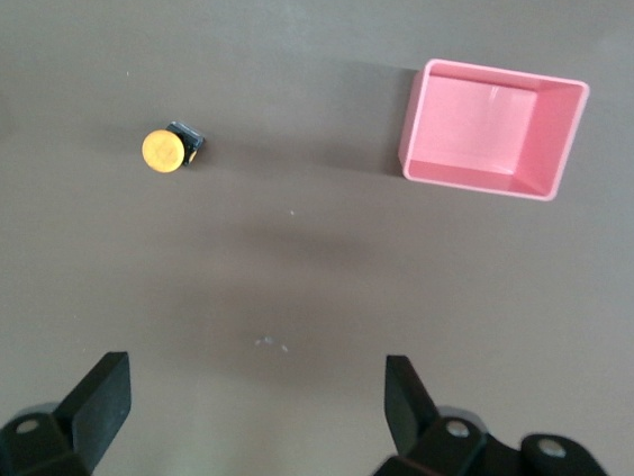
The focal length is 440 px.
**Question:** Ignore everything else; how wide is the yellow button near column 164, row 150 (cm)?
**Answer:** About 4 cm

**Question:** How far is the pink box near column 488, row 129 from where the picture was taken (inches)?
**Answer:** About 18 in

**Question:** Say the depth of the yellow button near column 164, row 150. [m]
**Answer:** About 0.39 m

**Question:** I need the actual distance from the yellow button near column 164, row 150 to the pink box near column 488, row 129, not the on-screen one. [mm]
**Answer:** About 328 mm

